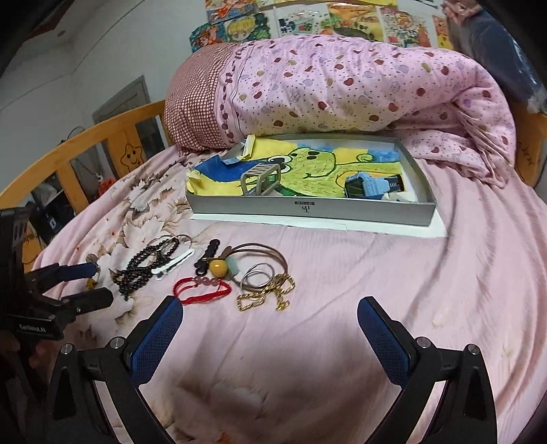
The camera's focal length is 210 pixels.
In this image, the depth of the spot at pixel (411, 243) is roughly 19.0 cm.
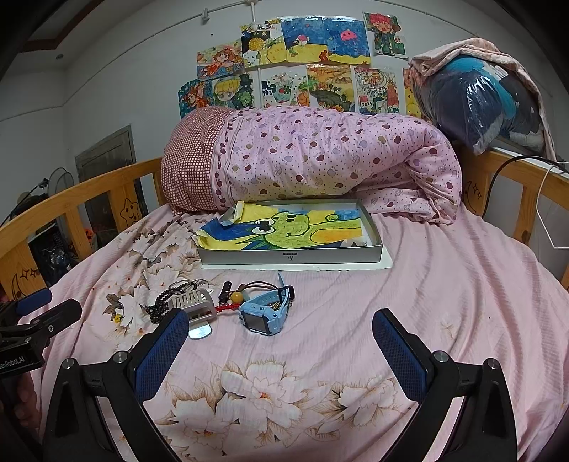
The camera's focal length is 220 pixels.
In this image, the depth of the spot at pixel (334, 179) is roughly 49.8 cm.
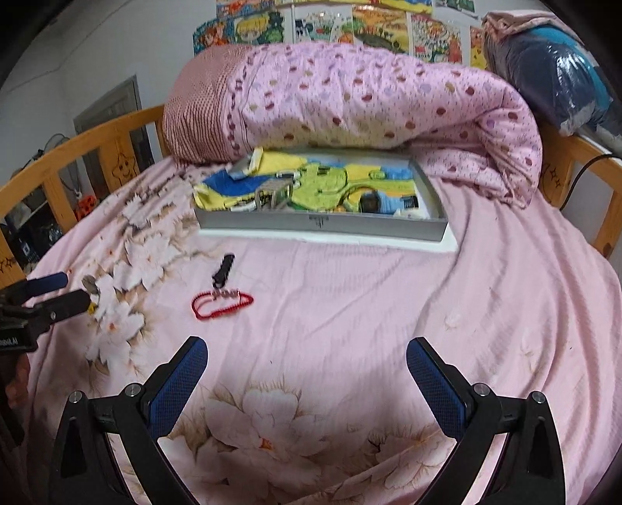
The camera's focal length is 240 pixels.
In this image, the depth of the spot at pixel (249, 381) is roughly 16.2 cm.
